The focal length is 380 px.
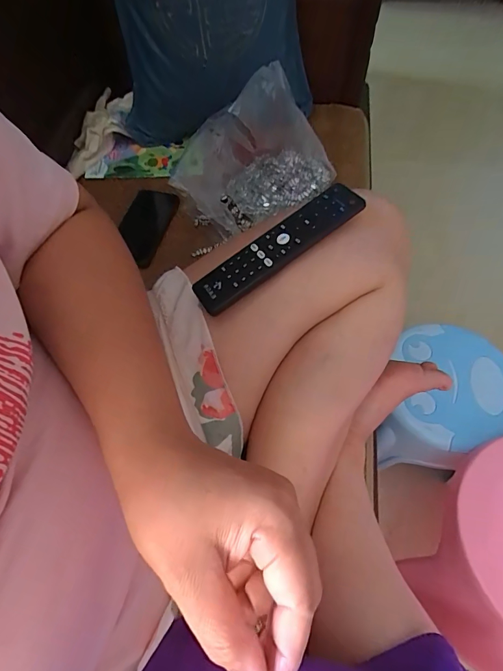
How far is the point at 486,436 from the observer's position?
0.68 meters

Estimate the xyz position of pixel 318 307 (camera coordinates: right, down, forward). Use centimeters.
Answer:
(6.2, -2.5, 35.1)

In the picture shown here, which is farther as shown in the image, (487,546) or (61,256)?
(487,546)

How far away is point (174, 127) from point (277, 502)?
77.9 cm

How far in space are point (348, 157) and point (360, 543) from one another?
804 mm

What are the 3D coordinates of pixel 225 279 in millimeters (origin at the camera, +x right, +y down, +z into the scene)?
(-23, -50, 343)

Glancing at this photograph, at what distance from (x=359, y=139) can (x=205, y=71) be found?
0.35m

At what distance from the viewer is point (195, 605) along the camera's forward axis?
0.506 ft

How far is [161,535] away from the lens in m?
0.16

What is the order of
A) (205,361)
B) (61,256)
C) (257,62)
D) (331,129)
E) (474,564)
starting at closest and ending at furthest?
(61,256), (205,361), (474,564), (257,62), (331,129)

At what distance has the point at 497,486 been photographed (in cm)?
58.6

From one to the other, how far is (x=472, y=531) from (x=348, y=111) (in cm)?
82.2

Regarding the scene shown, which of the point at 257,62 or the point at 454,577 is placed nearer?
the point at 454,577

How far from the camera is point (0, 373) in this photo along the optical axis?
0.18 metres

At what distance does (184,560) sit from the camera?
0.16 metres

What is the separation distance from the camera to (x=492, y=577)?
1.815 feet

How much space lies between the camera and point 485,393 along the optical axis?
27.07 inches

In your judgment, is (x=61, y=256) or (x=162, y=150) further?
(x=162, y=150)

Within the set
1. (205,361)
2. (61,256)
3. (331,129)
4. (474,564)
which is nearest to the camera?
(61,256)

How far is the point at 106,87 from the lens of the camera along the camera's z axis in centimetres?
79.3

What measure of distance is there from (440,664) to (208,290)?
0.32 meters

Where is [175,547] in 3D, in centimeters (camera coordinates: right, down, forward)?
(-3.2, 9.0, 16.0)

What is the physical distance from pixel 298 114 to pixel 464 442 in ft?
2.06
